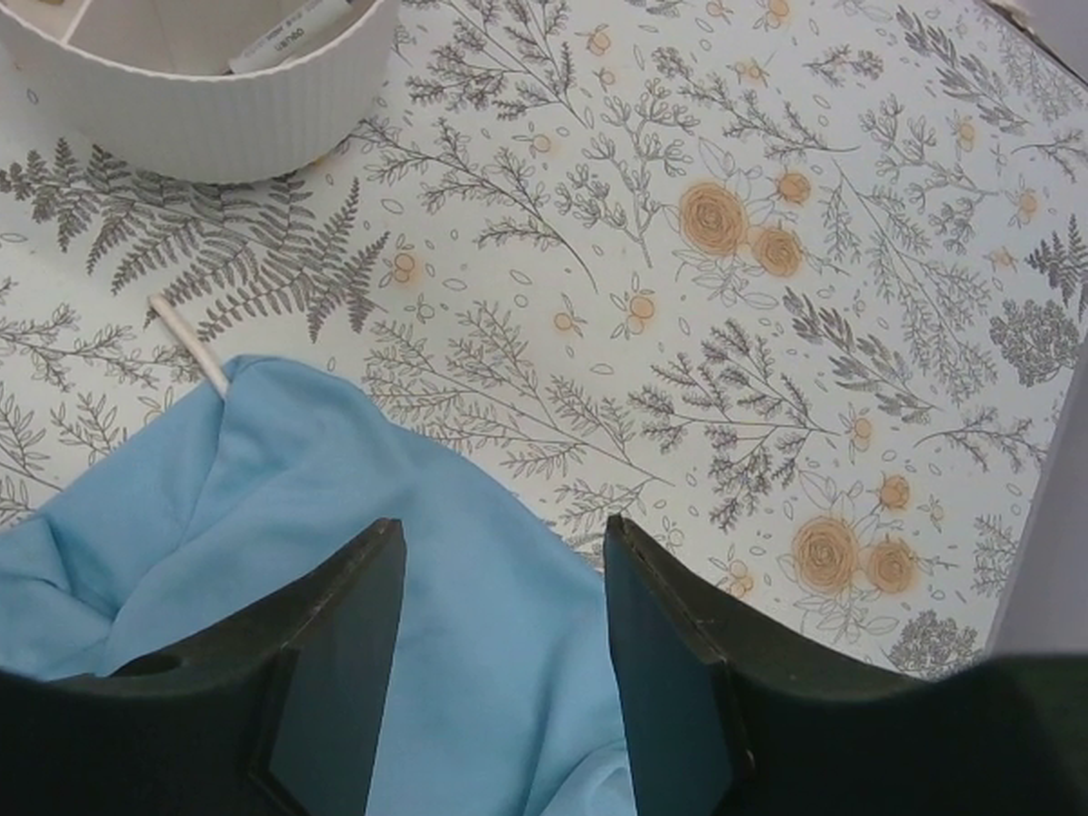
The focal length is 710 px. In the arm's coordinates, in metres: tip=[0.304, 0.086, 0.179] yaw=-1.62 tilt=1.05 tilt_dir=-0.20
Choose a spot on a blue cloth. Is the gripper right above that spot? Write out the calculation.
Blue cloth: pixel (502, 768)
Going straight down, the gripper lands at: (408, 542)
Gap right in the image ≈ 0.040 m
Gap up in the image ≈ -0.092 m
Image right, in the arm's axes = (cos(yaw), sin(yaw)) = (cos(-1.62), sin(-1.62)) = (-0.049, -0.999)
Image up, in the arm's axes = (-sin(yaw), cos(yaw)) = (0.999, -0.049)
Move = gap right × image right + gap up × image up = 0.040 × (-0.049, -0.999) + (-0.092) × (0.999, -0.049) = (-0.094, -0.035) m
Target = tip + move = (0.304, 0.086) + (-0.094, -0.035) = (0.210, 0.051) m
Distance to move = √((-0.094)² + (-0.035)²) = 0.100 m
Lined up (within 0.02 m)? 0.100 ≥ 0.02, so no
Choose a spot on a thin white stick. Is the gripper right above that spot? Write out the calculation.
Thin white stick: pixel (160, 306)
Going straight down, the gripper lands at: (408, 542)
Gap right in the image ≈ -0.104 m
Gap up in the image ≈ 0.093 m
Image right, in the arm's axes = (cos(yaw), sin(yaw)) = (cos(-1.62), sin(-1.62)) = (-0.049, -0.999)
Image up, in the arm's axes = (-sin(yaw), cos(yaw)) = (0.999, -0.049)
Move = gap right × image right + gap up × image up = -0.104 × (-0.049, -0.999) + 0.093 × (0.999, -0.049) = (0.098, 0.099) m
Target = tip + move = (0.304, 0.086) + (0.098, 0.099) = (0.402, 0.185) m
Distance to move = √(0.098² + 0.099²) = 0.139 m
Lined up (within 0.02 m)? 0.139 ≥ 0.02, so no
